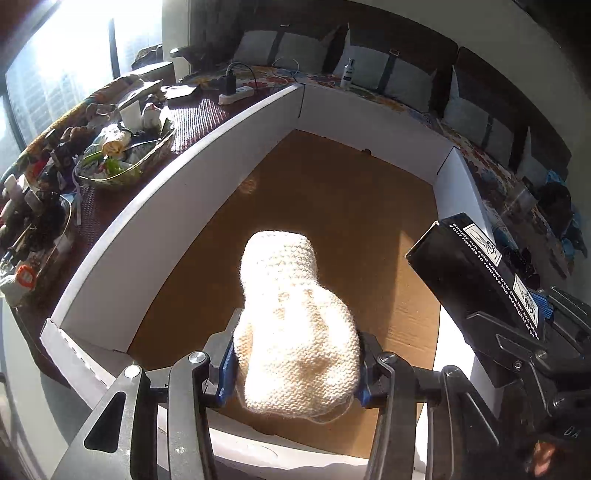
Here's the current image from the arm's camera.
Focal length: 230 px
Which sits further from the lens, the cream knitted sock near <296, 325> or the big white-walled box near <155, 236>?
big white-walled box
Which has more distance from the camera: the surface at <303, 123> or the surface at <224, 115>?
surface at <224, 115>
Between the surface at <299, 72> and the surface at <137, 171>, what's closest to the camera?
surface at <137, 171>
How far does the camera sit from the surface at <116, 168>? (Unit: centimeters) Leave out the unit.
30.7
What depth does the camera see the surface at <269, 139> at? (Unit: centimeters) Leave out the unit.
31.0
